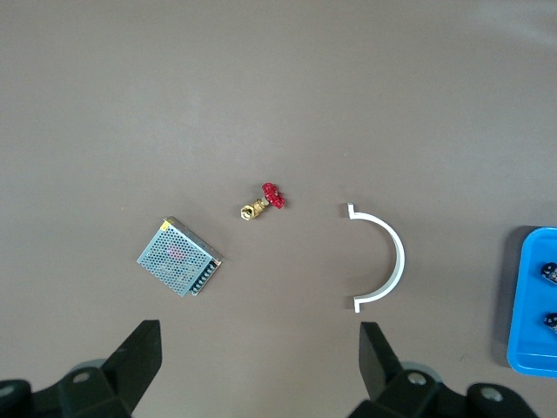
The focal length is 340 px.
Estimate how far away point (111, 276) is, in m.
0.67
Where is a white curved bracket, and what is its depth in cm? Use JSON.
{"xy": [384, 291], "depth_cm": 60.1}
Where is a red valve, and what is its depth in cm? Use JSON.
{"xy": [271, 192], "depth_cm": 58.2}
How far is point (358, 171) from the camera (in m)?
0.60
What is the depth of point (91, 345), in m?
0.69
